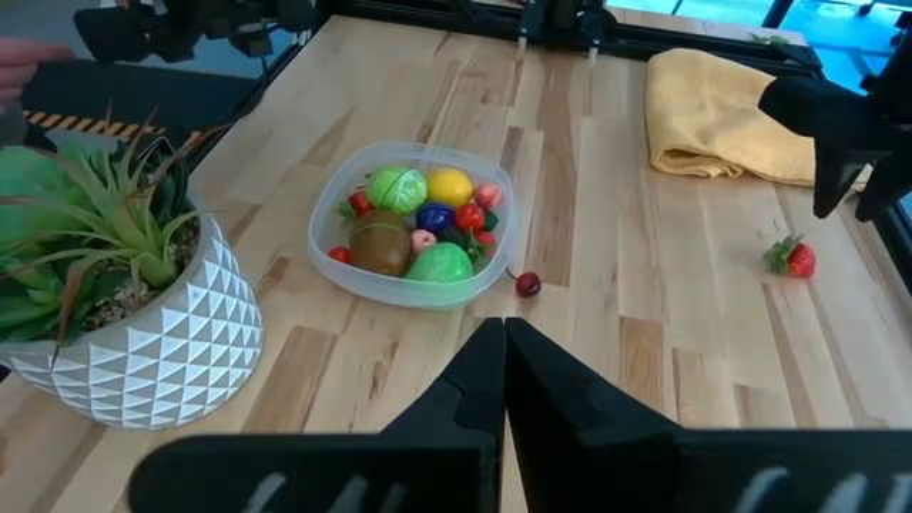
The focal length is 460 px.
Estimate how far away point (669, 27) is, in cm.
73.5
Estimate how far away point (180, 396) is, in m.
0.286
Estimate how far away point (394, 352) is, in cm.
36.2
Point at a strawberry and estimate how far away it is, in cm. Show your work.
Pixel: (790, 258)
Edge pixels: (790, 235), (790, 275)
Span in the image = 275 - 235 = 40 px
Real span ≈ 3.8 cm
Depth = focal length · real span / span in the image = 460 · 3.8 / 40 = 43.7 cm
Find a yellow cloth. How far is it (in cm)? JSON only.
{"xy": [717, 137], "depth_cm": 50.9}
